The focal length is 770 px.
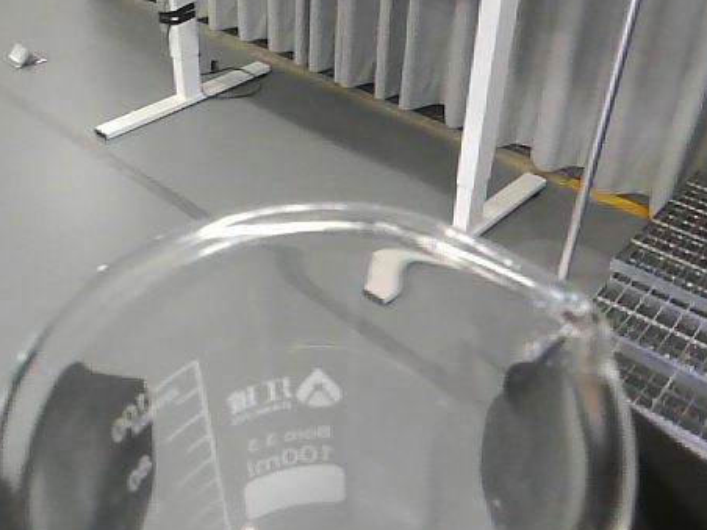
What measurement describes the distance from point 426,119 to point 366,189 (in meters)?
0.412

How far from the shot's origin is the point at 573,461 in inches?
3.73

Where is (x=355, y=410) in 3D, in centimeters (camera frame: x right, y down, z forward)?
(0.0, 2.2, 11.8)

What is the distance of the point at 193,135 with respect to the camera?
2.231 m

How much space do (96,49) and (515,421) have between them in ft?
9.395

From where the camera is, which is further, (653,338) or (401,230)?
(653,338)

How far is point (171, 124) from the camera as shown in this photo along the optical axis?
2.277 metres

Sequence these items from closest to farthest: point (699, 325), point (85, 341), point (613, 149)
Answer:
1. point (85, 341)
2. point (699, 325)
3. point (613, 149)

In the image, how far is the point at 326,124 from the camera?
91.26 inches

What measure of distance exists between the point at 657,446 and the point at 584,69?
1.994 m

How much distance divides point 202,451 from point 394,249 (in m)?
0.040

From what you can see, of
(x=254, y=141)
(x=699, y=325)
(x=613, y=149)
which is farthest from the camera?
(x=254, y=141)

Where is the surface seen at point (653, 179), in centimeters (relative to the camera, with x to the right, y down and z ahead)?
(74.5, -21.6, 196.2)

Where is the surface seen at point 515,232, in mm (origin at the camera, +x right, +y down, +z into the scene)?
(394, -81, 1906)

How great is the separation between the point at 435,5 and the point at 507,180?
1.726ft

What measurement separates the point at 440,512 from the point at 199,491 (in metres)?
0.036

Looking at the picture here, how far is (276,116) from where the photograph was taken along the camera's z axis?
2343mm

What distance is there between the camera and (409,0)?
217.3cm

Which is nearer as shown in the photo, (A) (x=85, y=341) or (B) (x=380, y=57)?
(A) (x=85, y=341)

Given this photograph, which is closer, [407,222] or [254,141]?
[407,222]

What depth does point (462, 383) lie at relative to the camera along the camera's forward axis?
4.50 inches

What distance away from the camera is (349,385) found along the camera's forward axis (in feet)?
0.383

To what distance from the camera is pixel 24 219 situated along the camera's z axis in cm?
187.7
